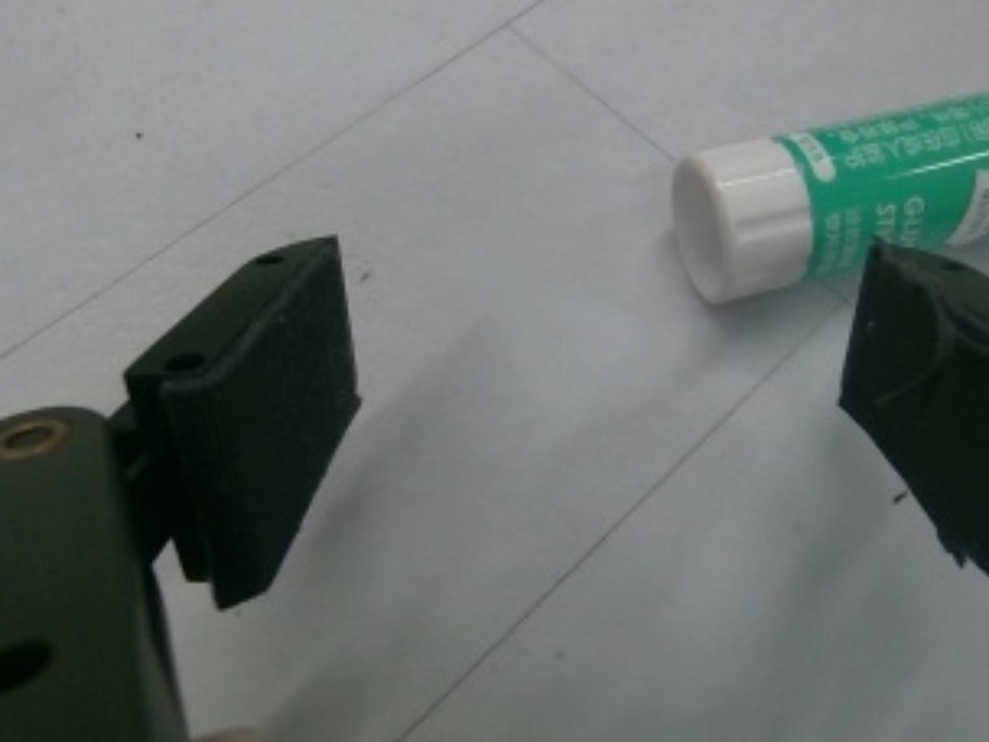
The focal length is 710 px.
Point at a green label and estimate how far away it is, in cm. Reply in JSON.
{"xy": [948, 174], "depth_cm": 10.8}
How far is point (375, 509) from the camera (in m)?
0.112
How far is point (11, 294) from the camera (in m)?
0.127
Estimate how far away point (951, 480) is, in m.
0.081
